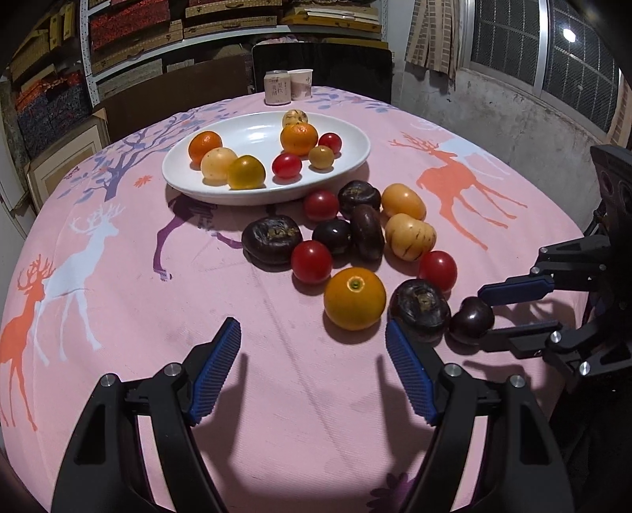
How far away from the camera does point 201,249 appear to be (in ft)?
0.632

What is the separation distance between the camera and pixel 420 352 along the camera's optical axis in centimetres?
8.5

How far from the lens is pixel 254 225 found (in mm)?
180

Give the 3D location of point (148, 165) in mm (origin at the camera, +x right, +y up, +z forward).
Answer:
(-270, 156, 310)

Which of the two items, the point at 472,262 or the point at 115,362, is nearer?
the point at 115,362

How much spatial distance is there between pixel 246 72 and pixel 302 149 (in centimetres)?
126.4

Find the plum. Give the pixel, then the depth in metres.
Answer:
(472, 319), 0.126 metres

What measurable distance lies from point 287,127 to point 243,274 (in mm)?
196

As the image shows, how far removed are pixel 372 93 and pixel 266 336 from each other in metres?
1.863

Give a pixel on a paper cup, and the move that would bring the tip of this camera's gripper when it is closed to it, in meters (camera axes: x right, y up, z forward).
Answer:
[301,83], offset (-0.027, 0.485, 0.369)

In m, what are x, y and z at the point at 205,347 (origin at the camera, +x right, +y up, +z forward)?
(-0.044, -0.036, 0.089)

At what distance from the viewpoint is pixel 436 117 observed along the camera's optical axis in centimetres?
129.9

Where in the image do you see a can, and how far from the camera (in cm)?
(277, 88), 47.3 cm

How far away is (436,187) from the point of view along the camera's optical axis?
260mm

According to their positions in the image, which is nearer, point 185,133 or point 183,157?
point 183,157

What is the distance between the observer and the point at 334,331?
0.148 metres

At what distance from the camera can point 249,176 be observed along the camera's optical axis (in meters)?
0.216

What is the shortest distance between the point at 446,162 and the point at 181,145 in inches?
15.32

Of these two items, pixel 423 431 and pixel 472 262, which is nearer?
pixel 423 431

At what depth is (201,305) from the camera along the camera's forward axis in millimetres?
157
